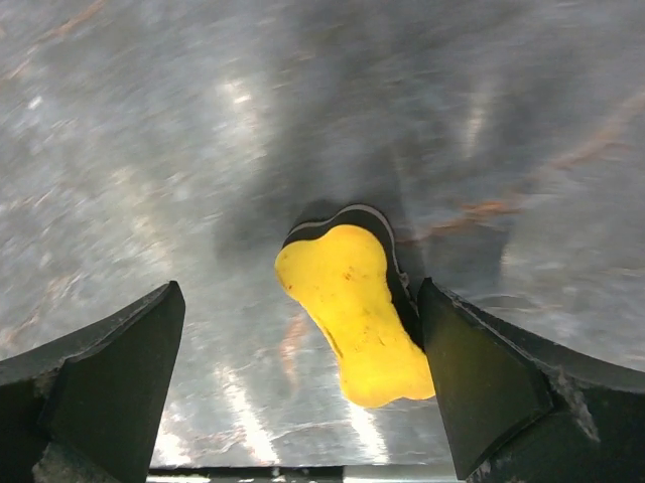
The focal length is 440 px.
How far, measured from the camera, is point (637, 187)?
12.7 cm

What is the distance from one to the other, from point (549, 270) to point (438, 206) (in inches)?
1.64

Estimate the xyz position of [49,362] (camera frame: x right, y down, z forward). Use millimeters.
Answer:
(-51, 23, 78)

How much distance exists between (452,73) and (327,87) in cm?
3.6

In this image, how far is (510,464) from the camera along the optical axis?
85 millimetres

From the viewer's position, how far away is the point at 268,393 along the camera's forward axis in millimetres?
195

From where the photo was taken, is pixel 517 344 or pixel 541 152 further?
pixel 541 152

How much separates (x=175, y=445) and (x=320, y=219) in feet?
0.52

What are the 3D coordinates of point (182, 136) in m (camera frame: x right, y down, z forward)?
(-0.048, -0.036, 0.147)

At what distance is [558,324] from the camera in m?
0.15

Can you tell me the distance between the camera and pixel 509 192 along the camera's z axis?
5.30 inches

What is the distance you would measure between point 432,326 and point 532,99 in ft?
0.23

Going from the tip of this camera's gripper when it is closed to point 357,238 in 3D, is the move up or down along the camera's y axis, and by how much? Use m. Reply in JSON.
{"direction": "up", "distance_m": 0.018}

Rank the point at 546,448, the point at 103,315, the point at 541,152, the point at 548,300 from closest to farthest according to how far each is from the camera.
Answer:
the point at 546,448
the point at 541,152
the point at 548,300
the point at 103,315

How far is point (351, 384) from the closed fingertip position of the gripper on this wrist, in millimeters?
38

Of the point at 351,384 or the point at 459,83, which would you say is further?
the point at 351,384

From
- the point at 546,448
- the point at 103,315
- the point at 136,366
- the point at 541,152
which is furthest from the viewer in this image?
the point at 103,315

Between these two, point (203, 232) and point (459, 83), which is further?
point (203, 232)

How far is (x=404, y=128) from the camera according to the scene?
132 mm

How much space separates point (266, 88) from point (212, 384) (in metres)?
0.14

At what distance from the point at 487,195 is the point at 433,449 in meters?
0.12

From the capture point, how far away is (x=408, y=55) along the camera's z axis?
4.82 inches

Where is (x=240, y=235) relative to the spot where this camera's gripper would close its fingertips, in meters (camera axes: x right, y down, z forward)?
(-0.023, -0.019, 0.011)

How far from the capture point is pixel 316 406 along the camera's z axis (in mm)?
192

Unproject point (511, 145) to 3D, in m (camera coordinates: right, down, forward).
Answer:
(0.055, -0.028, 0.128)

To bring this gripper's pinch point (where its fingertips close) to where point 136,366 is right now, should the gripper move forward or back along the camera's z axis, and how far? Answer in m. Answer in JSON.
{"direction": "back", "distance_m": 0.044}

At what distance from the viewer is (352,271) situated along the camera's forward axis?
0.441ft
